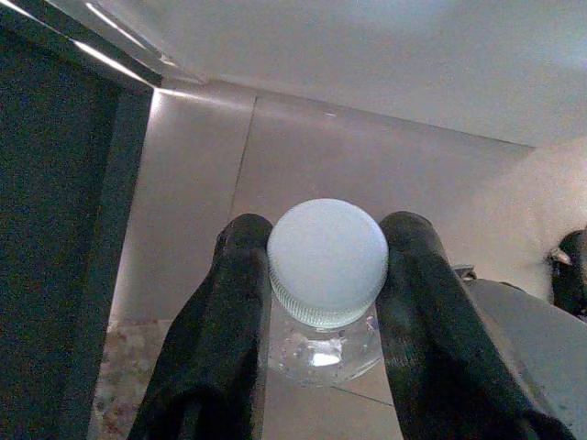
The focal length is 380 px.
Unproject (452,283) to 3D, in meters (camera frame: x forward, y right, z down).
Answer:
(0.069, 0.029, 0.012)

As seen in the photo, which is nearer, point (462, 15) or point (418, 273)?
point (418, 273)

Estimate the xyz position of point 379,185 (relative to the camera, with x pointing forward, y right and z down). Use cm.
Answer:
(62.7, 13.6, -5.3)

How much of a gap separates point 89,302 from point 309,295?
2.360 feet

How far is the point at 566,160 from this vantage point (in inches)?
22.87

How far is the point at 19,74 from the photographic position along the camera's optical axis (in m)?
0.430

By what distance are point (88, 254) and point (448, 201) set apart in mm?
618

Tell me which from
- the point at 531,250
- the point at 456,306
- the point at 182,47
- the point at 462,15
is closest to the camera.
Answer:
the point at 456,306

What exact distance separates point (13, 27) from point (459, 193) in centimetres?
63.1

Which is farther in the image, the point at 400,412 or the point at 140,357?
the point at 140,357

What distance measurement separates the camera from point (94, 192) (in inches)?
24.13

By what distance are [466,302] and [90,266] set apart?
2.347ft

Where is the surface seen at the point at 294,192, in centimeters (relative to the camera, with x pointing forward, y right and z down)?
(65.8, -0.6, -4.3)

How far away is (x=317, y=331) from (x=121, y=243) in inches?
26.63

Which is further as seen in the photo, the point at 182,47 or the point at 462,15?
the point at 182,47

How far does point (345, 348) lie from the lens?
0.102 metres

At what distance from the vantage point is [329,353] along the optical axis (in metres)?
0.104

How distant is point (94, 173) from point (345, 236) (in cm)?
62.1

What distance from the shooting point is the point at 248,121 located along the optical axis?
662 mm

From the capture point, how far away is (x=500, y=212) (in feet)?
1.943

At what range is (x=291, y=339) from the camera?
10.2 cm

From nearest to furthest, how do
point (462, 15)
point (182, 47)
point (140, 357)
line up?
point (462, 15), point (182, 47), point (140, 357)

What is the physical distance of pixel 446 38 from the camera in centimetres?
29.7
